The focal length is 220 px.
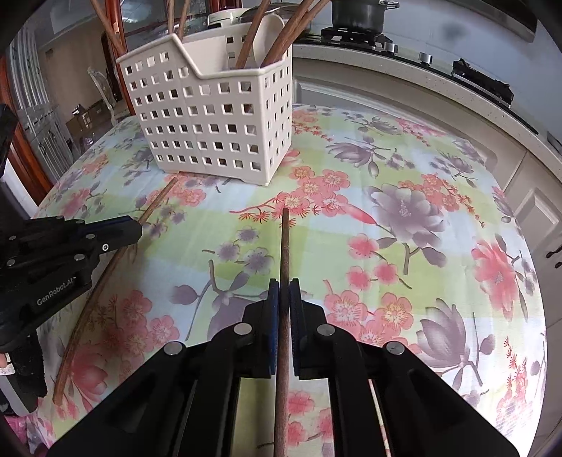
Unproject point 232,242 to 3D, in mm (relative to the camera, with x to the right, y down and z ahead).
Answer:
(-37, 11, 167)

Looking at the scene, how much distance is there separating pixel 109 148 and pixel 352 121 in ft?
1.47

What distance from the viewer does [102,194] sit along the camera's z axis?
22.3 cm

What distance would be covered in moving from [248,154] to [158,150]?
0.369ft

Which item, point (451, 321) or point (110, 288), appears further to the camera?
point (110, 288)

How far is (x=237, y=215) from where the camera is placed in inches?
7.26

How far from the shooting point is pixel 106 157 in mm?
295

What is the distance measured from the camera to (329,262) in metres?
0.15

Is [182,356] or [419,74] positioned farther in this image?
[419,74]

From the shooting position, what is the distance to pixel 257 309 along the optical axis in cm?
9.5

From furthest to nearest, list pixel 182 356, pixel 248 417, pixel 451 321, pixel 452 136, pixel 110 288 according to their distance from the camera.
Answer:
1. pixel 452 136
2. pixel 110 288
3. pixel 451 321
4. pixel 248 417
5. pixel 182 356

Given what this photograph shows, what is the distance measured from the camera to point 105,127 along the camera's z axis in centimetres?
268.8

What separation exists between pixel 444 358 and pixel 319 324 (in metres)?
0.11

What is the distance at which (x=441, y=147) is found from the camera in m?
0.27

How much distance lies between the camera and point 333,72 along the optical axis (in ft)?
1.56

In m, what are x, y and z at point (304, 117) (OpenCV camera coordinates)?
(0.036, -0.169, 0.307)

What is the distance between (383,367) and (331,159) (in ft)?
0.70
